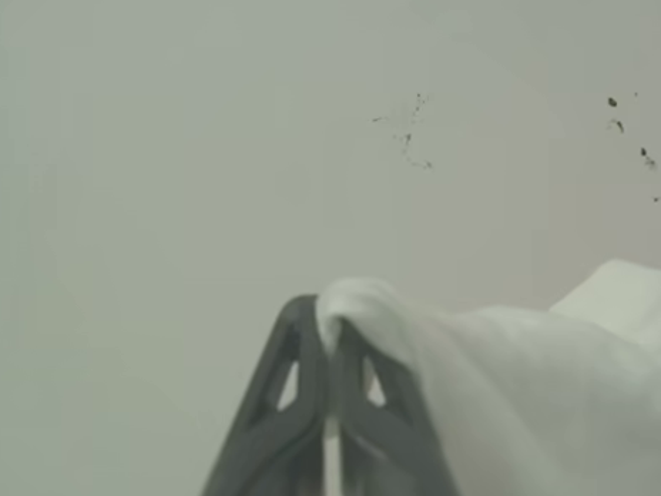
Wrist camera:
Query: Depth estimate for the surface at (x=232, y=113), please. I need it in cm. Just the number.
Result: 25.8
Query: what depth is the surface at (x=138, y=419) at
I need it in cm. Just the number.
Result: 25.0
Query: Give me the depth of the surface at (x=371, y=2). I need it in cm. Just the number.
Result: 26.3
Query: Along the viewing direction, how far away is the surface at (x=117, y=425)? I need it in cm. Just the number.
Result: 25.0
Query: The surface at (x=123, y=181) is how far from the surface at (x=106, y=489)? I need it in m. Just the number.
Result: 0.109
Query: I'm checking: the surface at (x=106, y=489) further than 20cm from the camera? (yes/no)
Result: yes
